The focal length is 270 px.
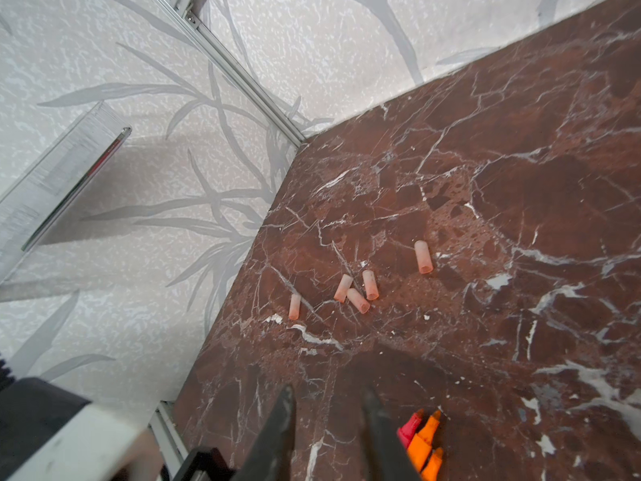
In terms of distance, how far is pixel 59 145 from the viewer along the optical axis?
42.2 cm

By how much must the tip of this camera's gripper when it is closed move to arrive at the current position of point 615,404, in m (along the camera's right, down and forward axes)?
(0.199, 0.052, 0.084)

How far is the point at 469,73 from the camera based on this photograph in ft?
1.458

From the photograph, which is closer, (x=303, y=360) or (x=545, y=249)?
(x=545, y=249)

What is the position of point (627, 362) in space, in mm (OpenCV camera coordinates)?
(213, 79, 184)

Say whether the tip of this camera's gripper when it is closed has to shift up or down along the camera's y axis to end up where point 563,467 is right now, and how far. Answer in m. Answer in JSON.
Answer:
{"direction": "down", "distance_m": 0.093}

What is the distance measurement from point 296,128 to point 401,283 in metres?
0.627

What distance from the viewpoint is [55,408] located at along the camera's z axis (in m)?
0.078

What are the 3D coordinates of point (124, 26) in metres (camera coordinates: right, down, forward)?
(-0.407, -0.417, 0.571)

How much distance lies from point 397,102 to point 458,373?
0.487 meters

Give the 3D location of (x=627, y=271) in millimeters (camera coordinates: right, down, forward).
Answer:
(238, 22, 206)

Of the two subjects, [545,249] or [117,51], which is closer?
[545,249]

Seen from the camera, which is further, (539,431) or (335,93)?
(335,93)

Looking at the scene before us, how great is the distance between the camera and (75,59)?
0.523 metres

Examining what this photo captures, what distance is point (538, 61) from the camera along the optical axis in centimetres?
36.2

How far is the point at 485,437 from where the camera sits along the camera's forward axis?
0.705ft

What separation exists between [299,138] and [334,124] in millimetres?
146

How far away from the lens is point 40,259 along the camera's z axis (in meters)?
0.490

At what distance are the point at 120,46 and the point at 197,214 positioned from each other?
13.78 inches

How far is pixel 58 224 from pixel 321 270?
49.4 cm

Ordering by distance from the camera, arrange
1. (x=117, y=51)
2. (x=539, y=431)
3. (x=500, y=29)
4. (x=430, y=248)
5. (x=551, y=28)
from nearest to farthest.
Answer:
(x=539, y=431), (x=430, y=248), (x=551, y=28), (x=500, y=29), (x=117, y=51)

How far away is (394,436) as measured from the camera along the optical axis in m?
0.069

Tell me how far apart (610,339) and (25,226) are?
0.685m

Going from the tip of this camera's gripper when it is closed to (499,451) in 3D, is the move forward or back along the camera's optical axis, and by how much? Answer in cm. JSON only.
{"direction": "forward", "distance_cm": 11.1}

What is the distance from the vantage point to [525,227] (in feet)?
0.891

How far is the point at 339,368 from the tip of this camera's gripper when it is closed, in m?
0.265

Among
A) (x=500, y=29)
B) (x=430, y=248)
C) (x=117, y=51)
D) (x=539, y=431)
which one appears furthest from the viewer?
(x=117, y=51)
